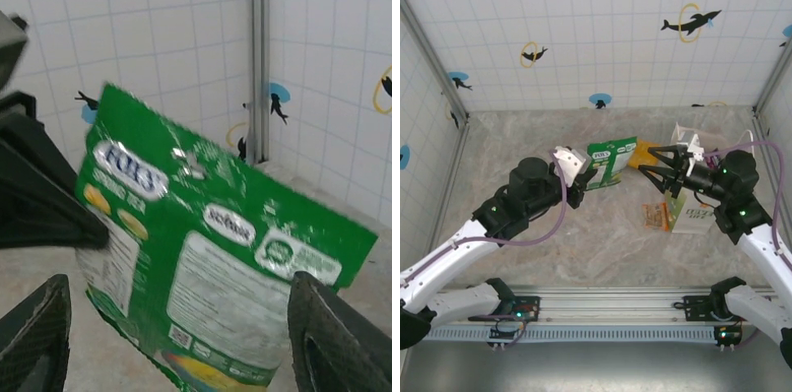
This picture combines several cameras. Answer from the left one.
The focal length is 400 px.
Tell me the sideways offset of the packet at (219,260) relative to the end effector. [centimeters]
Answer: Something like 1.6 cm to the right.
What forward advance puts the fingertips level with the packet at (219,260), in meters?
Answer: 0.058 m forward.
